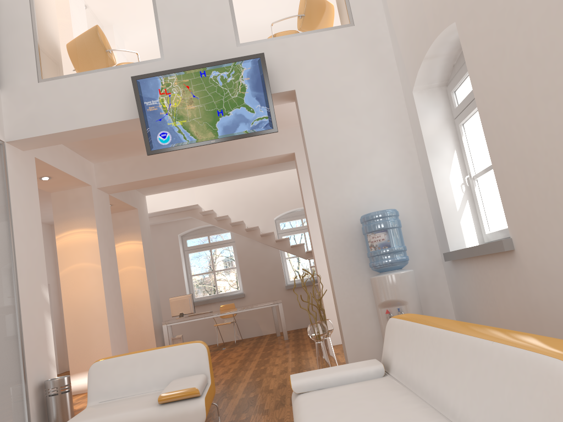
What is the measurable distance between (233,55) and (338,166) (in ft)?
5.49

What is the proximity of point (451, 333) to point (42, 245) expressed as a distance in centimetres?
503

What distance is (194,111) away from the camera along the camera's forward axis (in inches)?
199

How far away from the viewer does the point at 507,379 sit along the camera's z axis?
1394 millimetres

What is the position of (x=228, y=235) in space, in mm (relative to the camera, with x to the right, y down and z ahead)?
(-1475, 680, 13559)

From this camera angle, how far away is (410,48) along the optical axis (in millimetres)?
4672

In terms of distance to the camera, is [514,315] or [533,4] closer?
[533,4]

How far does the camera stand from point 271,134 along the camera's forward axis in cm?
769

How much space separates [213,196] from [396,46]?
720cm

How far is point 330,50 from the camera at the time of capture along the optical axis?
5281mm

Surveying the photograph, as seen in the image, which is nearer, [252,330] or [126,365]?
[126,365]

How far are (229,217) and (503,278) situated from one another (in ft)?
25.0

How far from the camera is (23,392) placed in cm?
475

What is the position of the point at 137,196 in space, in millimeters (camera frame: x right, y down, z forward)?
(-2888, -292, 9757)

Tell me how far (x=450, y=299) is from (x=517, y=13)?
2.91 meters

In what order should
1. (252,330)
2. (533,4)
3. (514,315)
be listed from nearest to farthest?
(533,4)
(514,315)
(252,330)

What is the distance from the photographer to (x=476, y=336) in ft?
5.56

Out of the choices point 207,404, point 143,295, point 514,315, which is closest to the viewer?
point 207,404

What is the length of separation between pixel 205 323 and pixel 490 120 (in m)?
9.03

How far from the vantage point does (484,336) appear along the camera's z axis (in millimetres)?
1646

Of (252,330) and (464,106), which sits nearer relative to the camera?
(464,106)

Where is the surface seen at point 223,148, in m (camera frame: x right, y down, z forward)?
(-0.91, -0.99, 7.68)

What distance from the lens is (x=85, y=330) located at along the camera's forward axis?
7097 millimetres
